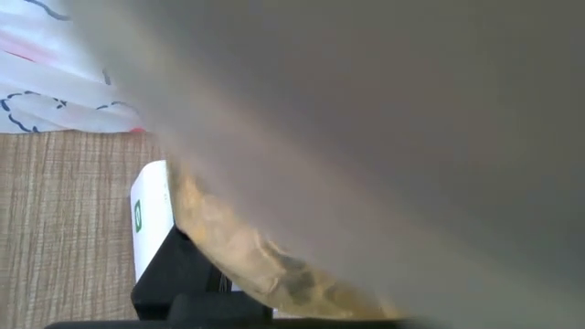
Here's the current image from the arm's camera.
How far does the point at (47, 199) lie from the point of view of this shot?
Answer: around 161 millimeters
Does the gap between the lens and the point at (20, 175) exceed 100 millimeters? Yes or no?
Answer: yes
How far would I have to move to get from the point at (61, 187) to the point at (20, 175) in a straight line?
Answer: around 20 millimeters
Estimate how far from the lens the point at (24, 232) is.
Answer: around 151 millimeters
